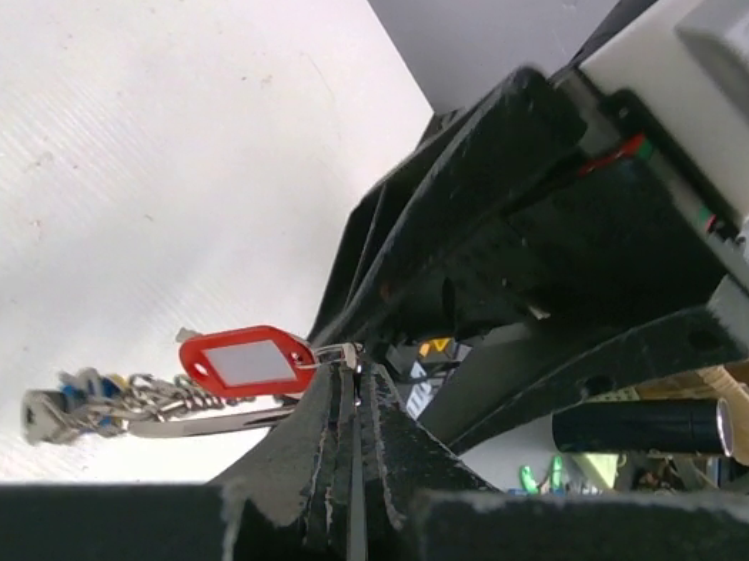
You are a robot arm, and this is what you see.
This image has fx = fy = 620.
**Measured from the camera, is the black cylinder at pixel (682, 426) closer or farther than the red tag?**
farther

**Is the black cylinder broader than 3 cm?**
Yes

**Please say whether the red tag appears left or right of the black cylinder in the photo.**
left

